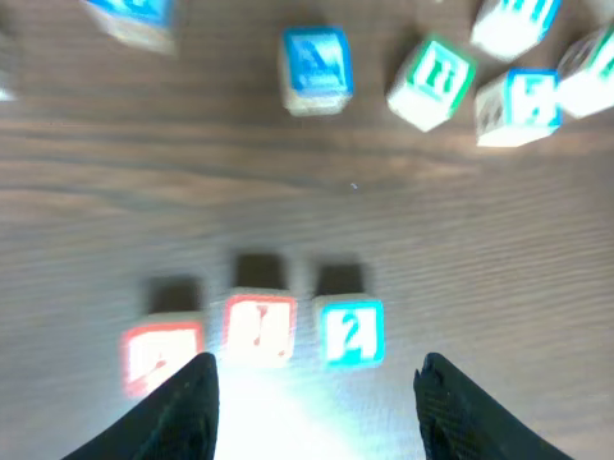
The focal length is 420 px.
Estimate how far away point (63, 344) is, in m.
0.205
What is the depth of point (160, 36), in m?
0.208
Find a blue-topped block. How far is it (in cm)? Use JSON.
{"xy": [353, 340], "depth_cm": 20.0}
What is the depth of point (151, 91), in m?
0.214
